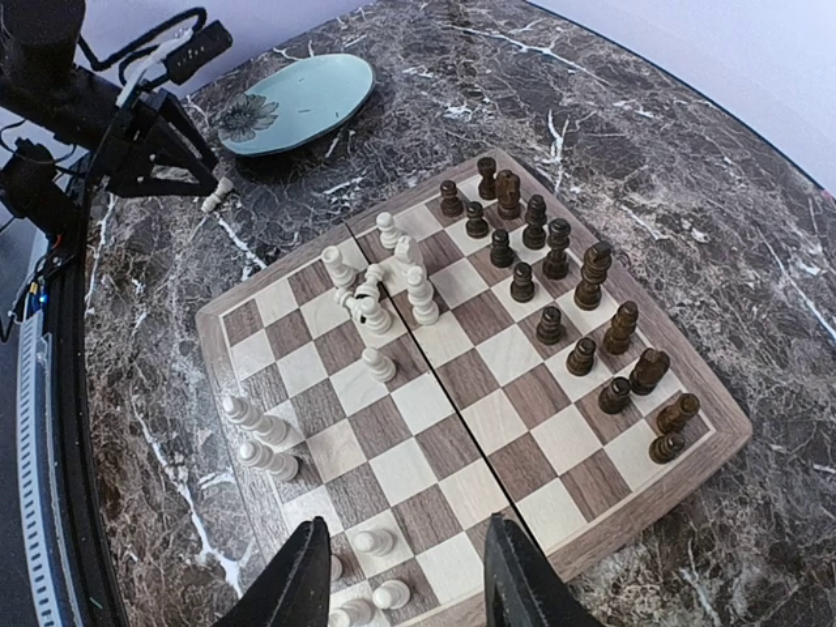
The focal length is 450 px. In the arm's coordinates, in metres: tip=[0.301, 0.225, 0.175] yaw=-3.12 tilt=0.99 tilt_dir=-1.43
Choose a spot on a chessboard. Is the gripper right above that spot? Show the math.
Chessboard: pixel (483, 427)
Spot straight below the gripper: (458, 547)
Error right in the picture ≈ 0.016 m
Error up in the picture ≈ 0.066 m
Picture right, in the arm's axes = (cos(yaw), sin(yaw)) = (cos(-3.12), sin(-3.12)) = (-1.000, -0.022)
Picture up, in the arm's axes = (-sin(yaw), cos(yaw)) = (0.022, -1.000)
Move = error right · picture right + error up · picture up = 0.016 · (-1.000, -0.022) + 0.066 · (0.022, -1.000) = (-0.015, -0.066) m
New position = tip + move = (0.301, 0.225) + (-0.015, -0.066) = (0.286, 0.159) m
Length of the move = √((-0.015)² + (-0.066)²) = 0.068 m
Lined up (within 0.02 m)? 0.068 ≥ 0.02, so no
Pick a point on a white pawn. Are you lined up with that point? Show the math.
White pawn: pixel (382, 366)
Spot straight below the gripper: (458, 547)
Error right in the picture ≈ -0.039 m
Error up in the picture ≈ 0.103 m
Picture right, in the arm's axes = (cos(yaw), sin(yaw)) = (cos(-3.12), sin(-3.12)) = (-1.000, -0.022)
Picture up, in the arm's axes = (-sin(yaw), cos(yaw)) = (0.022, -1.000)
Move = error right · picture right + error up · picture up = -0.039 · (-1.000, -0.022) + 0.103 · (0.022, -1.000) = (0.041, -0.102) m
New position = tip + move = (0.301, 0.225) + (0.041, -0.102) = (0.342, 0.123) m
Length of the move = √(0.041² + (-0.102)²) = 0.110 m
Lined up (within 0.02 m)? 0.110 ≥ 0.02, so no
